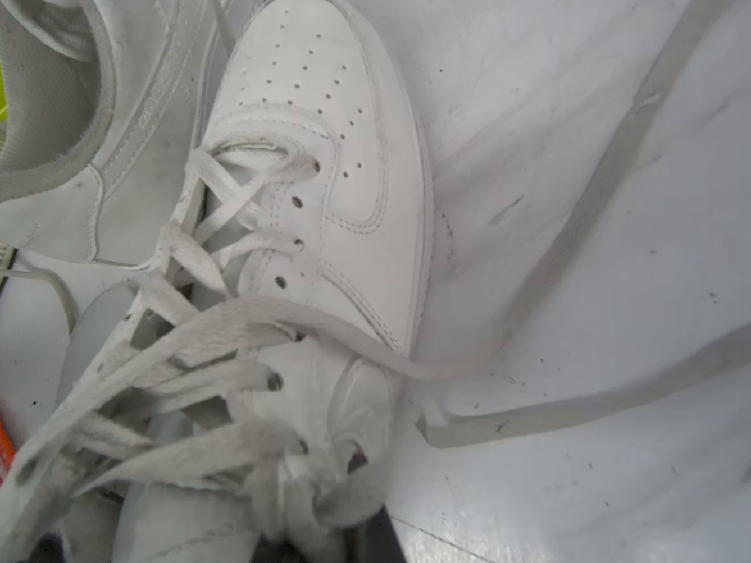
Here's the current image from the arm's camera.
fingertip-to-white sneaker seen at (77, 196) displacement: left 100 mm, then up 44 mm, then forward 79 mm
shift to point the jaws at the white laced shoe seen at (279, 357): left 13 mm, then up 30 mm
the white laced shoe seen at (279, 357) offset from the jaw tips along pointing direction: 8 mm
